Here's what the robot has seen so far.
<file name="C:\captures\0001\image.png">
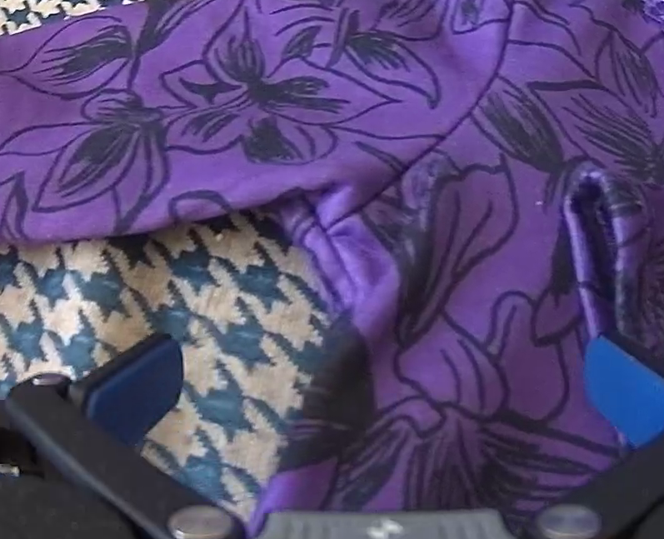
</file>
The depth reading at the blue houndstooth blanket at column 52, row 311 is 19.1 centimeters.
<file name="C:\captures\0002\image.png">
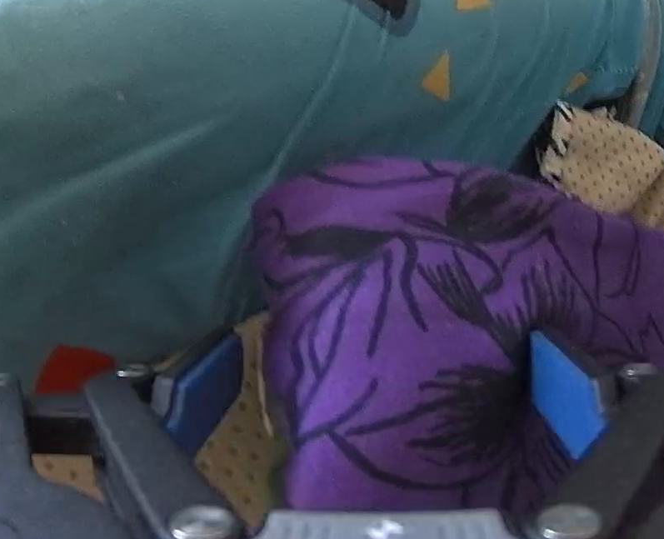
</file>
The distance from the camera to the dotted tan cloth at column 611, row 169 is 35.4 centimeters.
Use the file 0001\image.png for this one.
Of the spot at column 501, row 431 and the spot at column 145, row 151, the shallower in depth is the spot at column 501, row 431.
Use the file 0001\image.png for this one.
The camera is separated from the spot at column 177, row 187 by 19.4 centimeters.
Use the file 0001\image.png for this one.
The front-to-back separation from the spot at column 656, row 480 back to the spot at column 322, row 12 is 16.7 centimeters.
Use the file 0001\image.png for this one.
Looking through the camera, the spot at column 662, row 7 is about 24.5 centimeters away.
